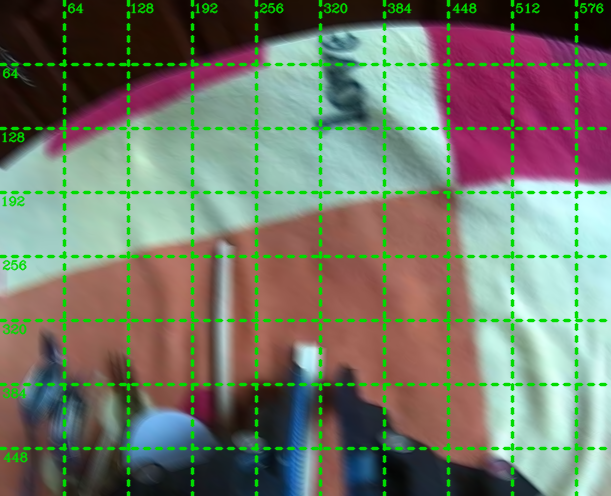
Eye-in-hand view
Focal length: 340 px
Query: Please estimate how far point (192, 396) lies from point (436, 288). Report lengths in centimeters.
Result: I get 11.9 cm.
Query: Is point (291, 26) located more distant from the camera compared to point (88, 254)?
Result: Yes.
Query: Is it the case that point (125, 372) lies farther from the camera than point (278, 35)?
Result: No.
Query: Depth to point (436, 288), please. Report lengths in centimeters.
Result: The depth is 13.7 cm.
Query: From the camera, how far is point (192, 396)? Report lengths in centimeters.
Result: Point (192, 396) sits about 13.5 cm away.
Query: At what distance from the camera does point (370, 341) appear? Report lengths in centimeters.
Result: Somewhere near 13.4 cm.
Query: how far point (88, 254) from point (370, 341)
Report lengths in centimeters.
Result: That's roughly 17.6 cm.
